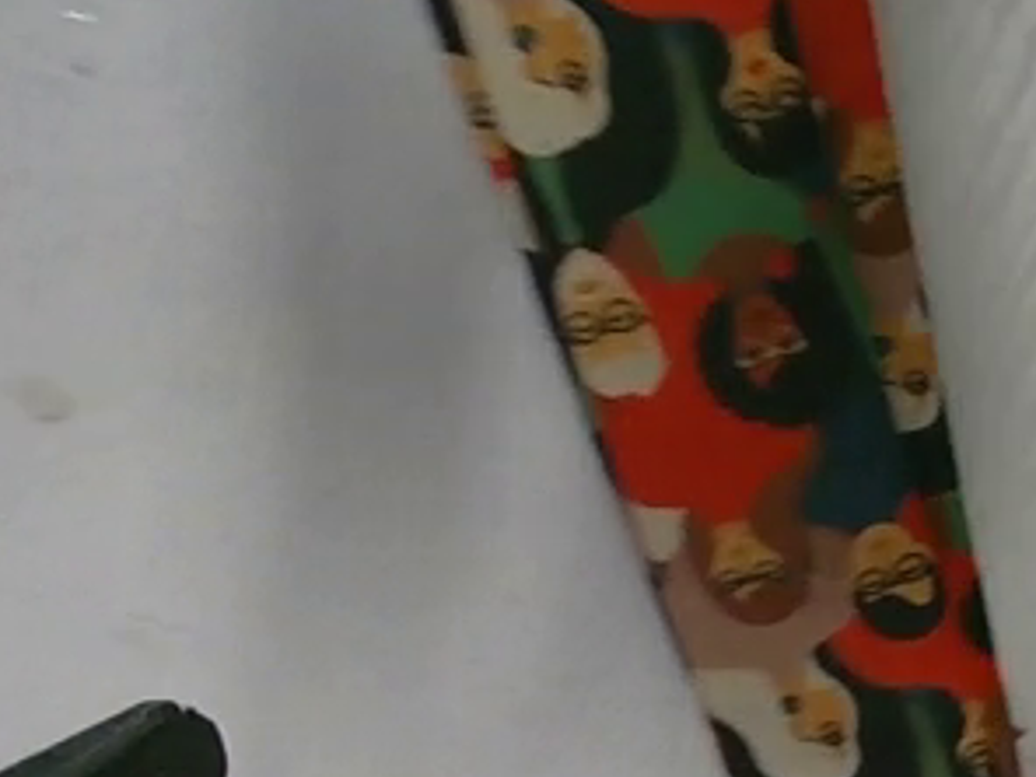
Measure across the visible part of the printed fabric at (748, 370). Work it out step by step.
Physical size ≈ 4.4 cm
Endpoints: (588, 429), (927, 306)
Size in pixels = √((927 - 588)² + (429 - 306)²) = 361 px
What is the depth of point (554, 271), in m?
0.18
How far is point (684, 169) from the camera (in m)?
0.17
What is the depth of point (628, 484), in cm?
18.8
